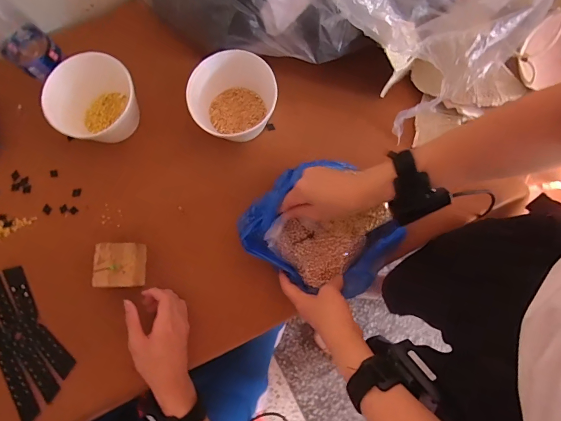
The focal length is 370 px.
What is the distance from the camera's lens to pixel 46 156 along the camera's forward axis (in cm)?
58.1

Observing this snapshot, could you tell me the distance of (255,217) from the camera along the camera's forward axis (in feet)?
1.621

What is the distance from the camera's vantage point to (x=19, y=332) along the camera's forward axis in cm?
53.6

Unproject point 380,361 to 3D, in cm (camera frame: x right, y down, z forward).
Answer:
(10.0, 15.0, 36.4)

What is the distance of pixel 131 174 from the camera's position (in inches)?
22.67

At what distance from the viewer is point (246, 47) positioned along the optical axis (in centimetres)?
52.9

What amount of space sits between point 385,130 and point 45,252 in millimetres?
565

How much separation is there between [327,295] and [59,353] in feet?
1.317

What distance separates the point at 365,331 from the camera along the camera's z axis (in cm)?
114.4

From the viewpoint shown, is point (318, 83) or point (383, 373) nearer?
point (383, 373)

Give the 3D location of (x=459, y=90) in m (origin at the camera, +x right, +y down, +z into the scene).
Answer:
(0.220, -0.148, 0.452)

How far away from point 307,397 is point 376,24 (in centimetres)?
106.0

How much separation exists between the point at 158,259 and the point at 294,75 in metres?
0.352

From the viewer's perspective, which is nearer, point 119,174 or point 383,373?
point 383,373

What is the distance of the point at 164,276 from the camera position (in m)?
0.537

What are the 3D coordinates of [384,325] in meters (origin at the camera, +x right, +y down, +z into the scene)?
(0.326, 0.360, 1.146)

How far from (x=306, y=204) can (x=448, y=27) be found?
0.305 metres

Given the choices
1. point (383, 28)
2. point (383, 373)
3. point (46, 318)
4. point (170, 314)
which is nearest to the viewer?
point (383, 373)

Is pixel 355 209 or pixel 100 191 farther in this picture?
pixel 100 191

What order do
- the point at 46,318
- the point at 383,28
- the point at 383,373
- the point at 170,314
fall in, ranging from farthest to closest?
the point at 46,318, the point at 170,314, the point at 383,28, the point at 383,373

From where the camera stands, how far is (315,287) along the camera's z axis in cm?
49.3

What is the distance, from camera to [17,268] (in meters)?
0.554

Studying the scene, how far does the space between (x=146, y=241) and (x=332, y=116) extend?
35.5 centimetres
